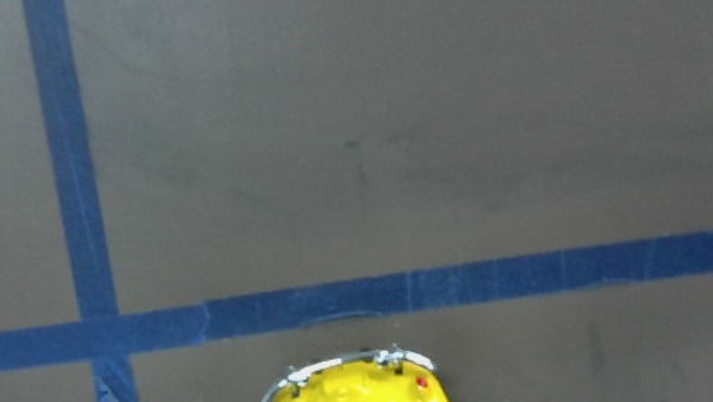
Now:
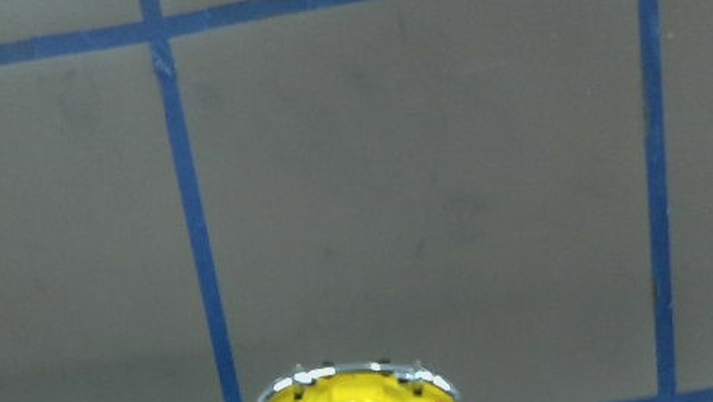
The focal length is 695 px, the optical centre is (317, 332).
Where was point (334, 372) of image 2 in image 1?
moved
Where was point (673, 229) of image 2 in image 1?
out of view
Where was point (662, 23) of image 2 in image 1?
out of view
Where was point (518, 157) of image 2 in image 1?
out of view
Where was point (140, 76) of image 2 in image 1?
out of view
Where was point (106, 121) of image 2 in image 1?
out of view
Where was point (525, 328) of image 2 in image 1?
out of view
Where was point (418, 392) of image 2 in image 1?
moved
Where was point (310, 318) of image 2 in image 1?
out of view
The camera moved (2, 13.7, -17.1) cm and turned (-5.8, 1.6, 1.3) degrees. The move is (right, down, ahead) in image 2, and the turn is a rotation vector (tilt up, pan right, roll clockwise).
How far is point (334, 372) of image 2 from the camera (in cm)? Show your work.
Match in image 1: it moved, so can't triangulate
Depth ≈ 16.1 cm
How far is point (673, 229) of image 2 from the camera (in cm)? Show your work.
Match in image 1: out of view, so can't triangulate
Depth ≈ 36.4 cm
